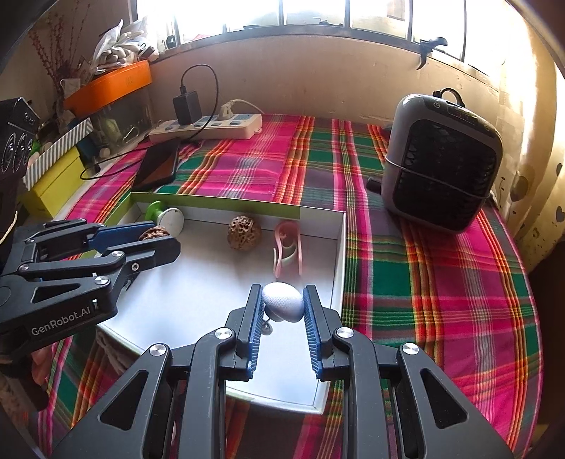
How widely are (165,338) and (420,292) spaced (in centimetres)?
21.4

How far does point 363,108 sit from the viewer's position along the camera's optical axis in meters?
0.402

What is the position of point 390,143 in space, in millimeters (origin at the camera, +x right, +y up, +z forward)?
(105, 90, 176)

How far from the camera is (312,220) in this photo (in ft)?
0.605

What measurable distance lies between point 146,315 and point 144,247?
78mm

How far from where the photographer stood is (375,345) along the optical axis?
0.241 ft

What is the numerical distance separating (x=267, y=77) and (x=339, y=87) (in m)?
0.166

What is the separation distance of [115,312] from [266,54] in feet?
1.726

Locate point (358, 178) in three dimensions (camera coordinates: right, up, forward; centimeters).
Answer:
(10.1, 7.7, 26.5)

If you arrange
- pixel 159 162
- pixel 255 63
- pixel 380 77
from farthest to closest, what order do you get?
1. pixel 255 63
2. pixel 380 77
3. pixel 159 162

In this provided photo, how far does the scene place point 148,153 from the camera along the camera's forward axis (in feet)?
1.107

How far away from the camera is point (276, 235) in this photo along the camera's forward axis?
0.179m

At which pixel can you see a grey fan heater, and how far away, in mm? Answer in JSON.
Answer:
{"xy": [441, 158], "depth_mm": 142}

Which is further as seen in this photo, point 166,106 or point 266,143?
point 166,106

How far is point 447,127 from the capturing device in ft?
0.401

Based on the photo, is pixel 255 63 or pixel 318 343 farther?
pixel 255 63

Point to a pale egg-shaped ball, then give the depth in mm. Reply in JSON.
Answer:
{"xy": [283, 303], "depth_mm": 106}

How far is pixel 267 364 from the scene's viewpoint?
129mm

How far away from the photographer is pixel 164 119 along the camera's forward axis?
0.500 meters
